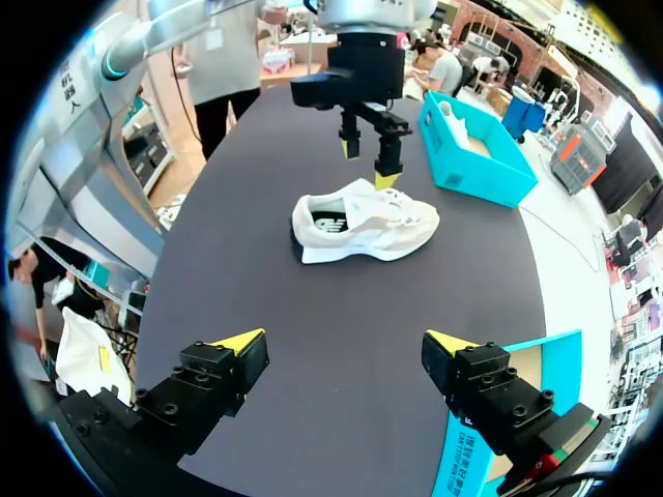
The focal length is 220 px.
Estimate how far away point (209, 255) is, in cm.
38.5
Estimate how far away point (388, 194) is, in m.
0.365
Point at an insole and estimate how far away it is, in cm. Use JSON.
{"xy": [327, 222], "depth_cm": 38.7}
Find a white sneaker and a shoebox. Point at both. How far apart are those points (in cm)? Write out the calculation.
White sneaker: at (383, 225), depth: about 33.4 cm
Shoebox: at (491, 171), depth: about 43.0 cm
Gap across the image: about 34.7 cm
Depth gap = 43.0 - 33.4 = 9.6 cm
Total distance = sqrt(gap across the image^2 + depth gap^2) = sqrt(34.7^2 + 9.6^2) = 36.0 cm
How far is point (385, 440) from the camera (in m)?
0.268
